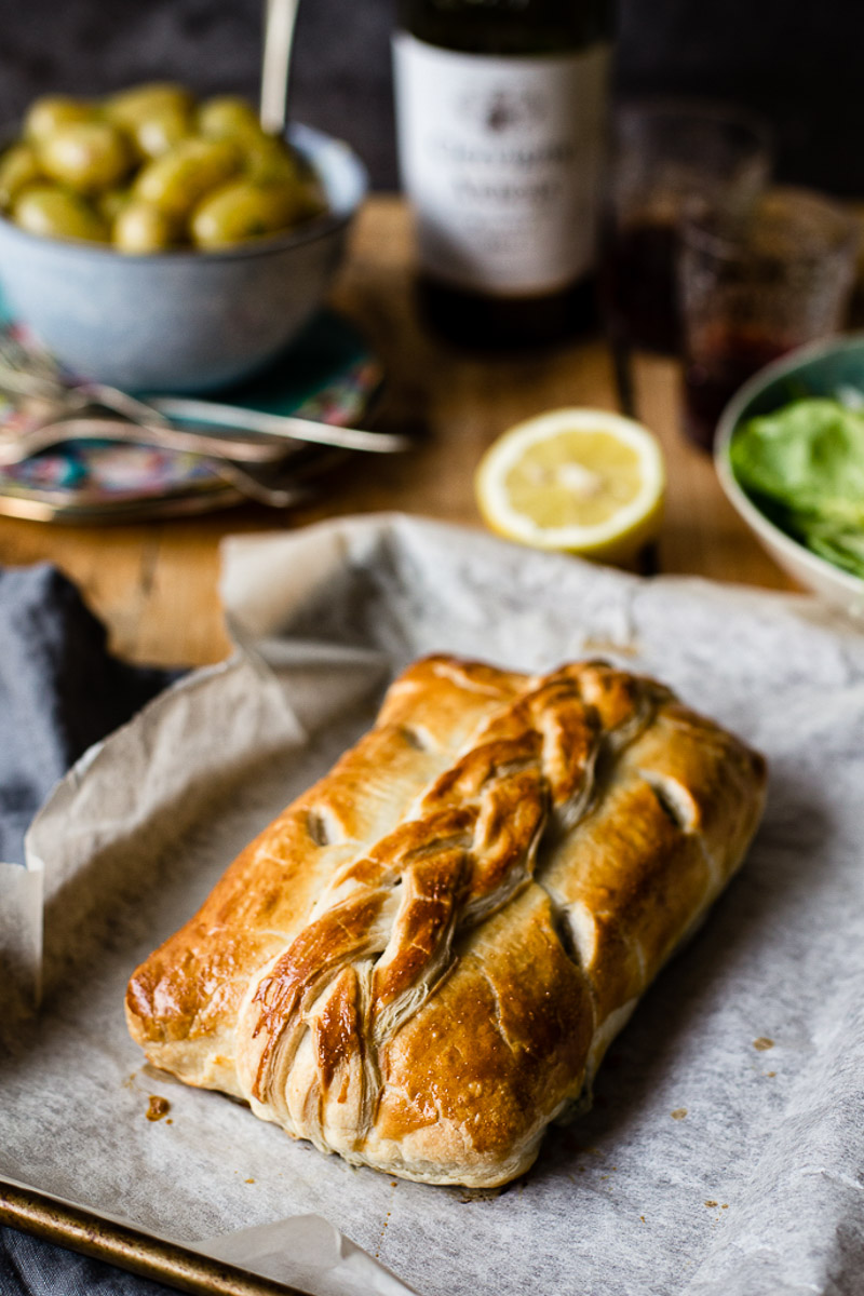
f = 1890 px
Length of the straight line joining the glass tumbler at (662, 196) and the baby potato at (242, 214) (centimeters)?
20.5 centimeters.

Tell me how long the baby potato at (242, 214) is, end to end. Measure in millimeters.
38 millimeters.

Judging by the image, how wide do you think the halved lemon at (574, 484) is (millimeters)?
65 millimeters.

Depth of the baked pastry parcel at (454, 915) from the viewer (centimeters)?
48.5 centimeters.

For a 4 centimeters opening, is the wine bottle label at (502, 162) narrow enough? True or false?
False.

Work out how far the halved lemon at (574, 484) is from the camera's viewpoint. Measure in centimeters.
65.0 centimeters.

